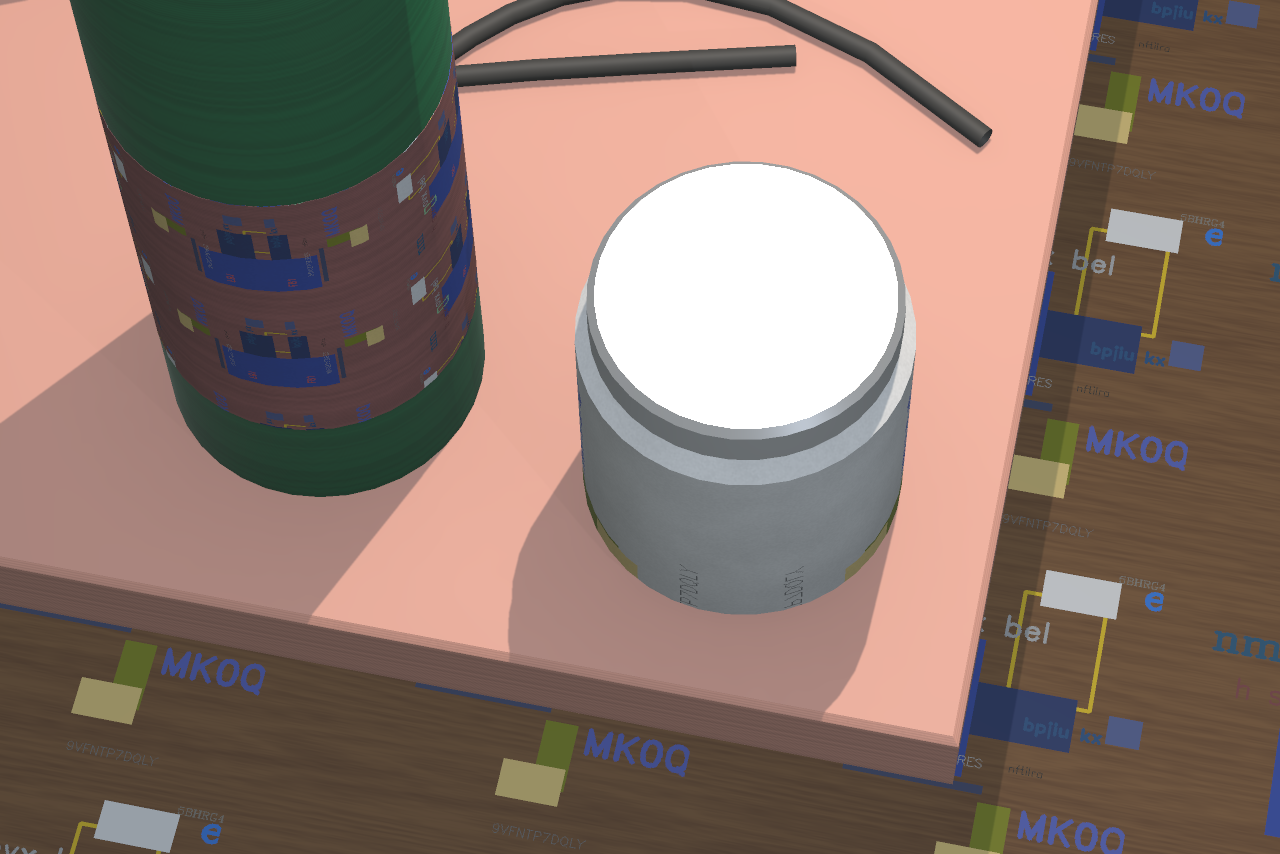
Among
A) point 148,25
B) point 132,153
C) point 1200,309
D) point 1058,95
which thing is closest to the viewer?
point 148,25

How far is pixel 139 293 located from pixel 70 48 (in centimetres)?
8.6

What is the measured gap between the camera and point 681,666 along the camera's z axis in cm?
100.4

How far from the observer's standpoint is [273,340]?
951 mm

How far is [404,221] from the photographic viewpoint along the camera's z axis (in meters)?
0.923

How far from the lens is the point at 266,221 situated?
2.945ft

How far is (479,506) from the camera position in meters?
1.027

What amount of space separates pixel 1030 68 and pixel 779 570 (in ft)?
0.637

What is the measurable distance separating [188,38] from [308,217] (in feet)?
0.264

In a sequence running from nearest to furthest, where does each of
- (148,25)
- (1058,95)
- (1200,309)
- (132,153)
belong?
(148,25) → (132,153) → (1058,95) → (1200,309)

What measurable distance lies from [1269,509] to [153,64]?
1.039m

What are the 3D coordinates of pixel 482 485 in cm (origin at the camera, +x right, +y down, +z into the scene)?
(-4.3, 1.6, 103.0)

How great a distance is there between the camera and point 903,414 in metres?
0.962

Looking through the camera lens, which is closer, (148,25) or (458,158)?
(148,25)

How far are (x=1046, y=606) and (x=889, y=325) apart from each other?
2.802 ft

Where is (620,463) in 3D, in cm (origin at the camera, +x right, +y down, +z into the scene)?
(-0.5, 0.9, 95.6)

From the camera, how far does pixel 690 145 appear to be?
1080 millimetres

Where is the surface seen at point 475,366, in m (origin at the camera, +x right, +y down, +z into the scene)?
(-0.045, -0.017, 1.031)

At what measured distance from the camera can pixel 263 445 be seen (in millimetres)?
1006

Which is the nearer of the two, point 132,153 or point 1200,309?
point 132,153

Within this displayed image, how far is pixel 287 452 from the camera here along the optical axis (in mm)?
1007

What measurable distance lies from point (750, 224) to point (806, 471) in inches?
2.55
